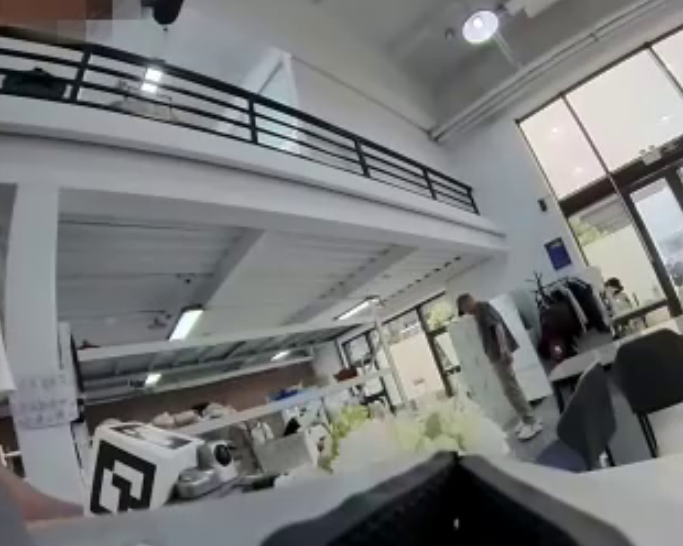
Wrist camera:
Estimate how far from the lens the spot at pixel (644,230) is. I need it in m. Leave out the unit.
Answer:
3.33
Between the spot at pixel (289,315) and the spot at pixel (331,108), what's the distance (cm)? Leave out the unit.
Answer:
288
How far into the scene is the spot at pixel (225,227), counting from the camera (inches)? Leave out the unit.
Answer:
109
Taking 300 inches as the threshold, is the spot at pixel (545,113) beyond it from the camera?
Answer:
no
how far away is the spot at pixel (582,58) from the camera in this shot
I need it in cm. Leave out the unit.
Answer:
372
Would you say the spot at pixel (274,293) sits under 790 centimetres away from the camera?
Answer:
yes
